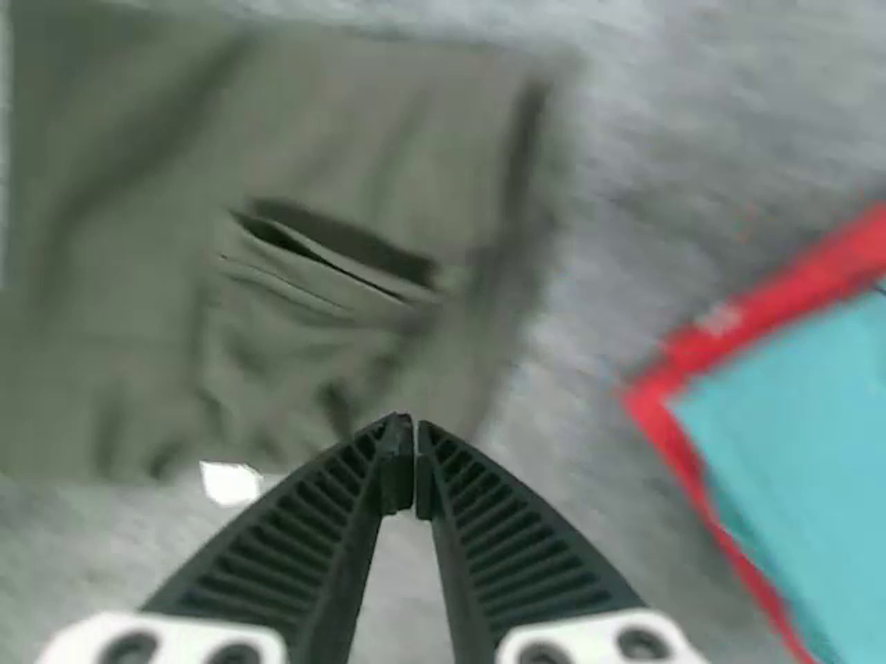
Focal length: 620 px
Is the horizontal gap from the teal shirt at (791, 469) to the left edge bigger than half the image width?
yes
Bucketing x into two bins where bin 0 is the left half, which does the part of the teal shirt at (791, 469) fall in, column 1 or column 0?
column 1
